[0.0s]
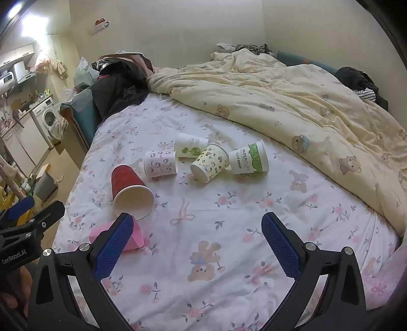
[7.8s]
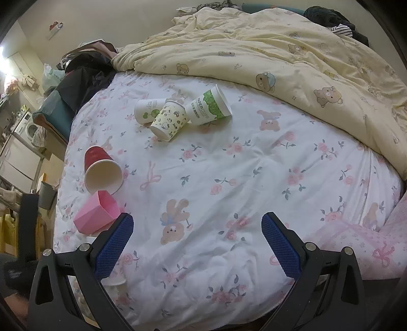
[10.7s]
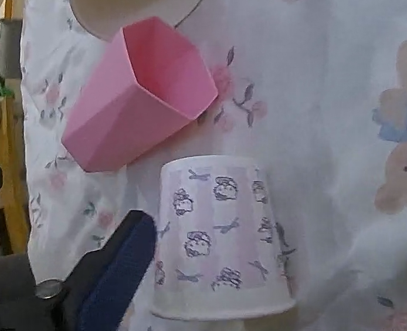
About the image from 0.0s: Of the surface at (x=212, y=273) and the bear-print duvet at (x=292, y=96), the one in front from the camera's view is the surface at (x=212, y=273).
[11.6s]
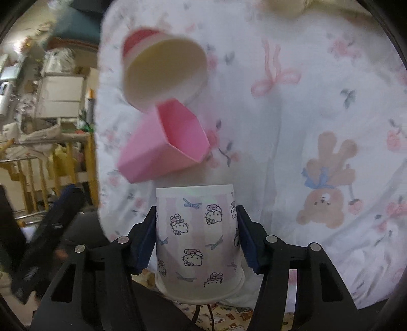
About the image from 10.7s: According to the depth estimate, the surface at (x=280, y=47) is 17.7 centimetres from the camera.
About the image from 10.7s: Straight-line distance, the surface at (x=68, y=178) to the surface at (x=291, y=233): 21.3 centimetres.
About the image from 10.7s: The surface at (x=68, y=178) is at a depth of 31.2 centimetres.
